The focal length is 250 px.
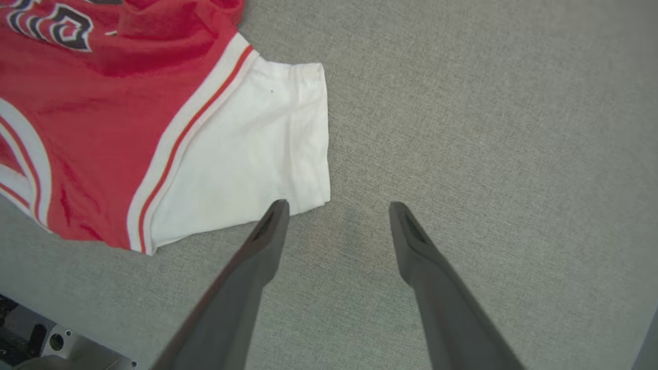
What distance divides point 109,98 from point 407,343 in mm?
269

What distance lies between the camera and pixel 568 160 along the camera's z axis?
0.629 feet

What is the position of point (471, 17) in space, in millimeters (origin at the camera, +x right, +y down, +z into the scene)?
(109, -128, 187)

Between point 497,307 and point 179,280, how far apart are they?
0.767 feet

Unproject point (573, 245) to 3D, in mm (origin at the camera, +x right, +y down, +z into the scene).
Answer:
(194, 48, 192)

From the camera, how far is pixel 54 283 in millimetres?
176

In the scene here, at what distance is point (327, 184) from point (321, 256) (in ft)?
0.168

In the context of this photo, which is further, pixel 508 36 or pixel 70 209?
pixel 508 36

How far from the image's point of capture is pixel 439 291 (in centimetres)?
6.9

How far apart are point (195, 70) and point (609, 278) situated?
356mm

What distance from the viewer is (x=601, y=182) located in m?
0.196

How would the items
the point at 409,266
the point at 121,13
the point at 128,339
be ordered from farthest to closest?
the point at 128,339
the point at 121,13
the point at 409,266

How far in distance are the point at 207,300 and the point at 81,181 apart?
6.85 inches

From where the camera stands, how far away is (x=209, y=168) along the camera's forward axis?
168 mm

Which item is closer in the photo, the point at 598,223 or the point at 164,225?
the point at 164,225

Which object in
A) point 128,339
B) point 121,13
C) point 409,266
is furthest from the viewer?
point 128,339

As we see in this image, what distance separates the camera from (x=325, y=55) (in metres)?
0.176

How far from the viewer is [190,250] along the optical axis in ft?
0.572

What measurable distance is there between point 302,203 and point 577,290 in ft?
0.751

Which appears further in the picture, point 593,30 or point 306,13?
point 593,30

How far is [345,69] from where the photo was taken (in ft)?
0.579

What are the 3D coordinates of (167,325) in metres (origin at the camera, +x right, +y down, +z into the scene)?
(-0.116, 0.102, 0.178)

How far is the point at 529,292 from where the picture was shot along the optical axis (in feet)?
0.619
